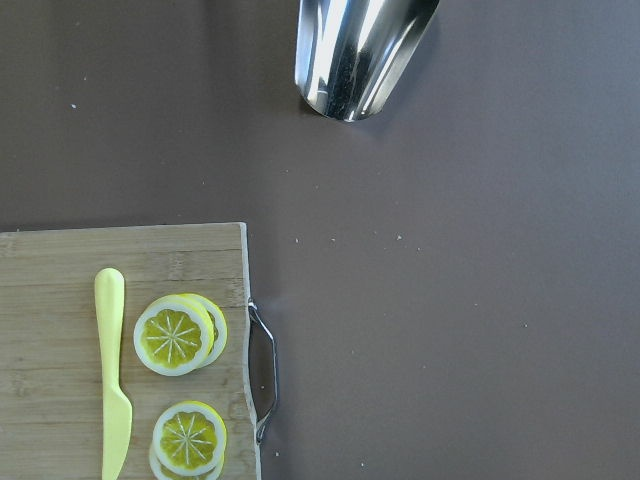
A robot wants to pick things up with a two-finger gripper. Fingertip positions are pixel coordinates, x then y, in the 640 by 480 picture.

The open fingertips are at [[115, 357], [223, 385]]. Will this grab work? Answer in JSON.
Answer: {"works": false, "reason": "slips"}

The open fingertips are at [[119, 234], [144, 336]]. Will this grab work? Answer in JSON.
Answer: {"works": false, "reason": "finger_hits_object"}

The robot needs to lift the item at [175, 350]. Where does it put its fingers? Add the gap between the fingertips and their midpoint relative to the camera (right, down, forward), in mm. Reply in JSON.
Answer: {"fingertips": [[144, 291], [215, 376]], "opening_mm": 86, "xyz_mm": [-109, 74, 358]}

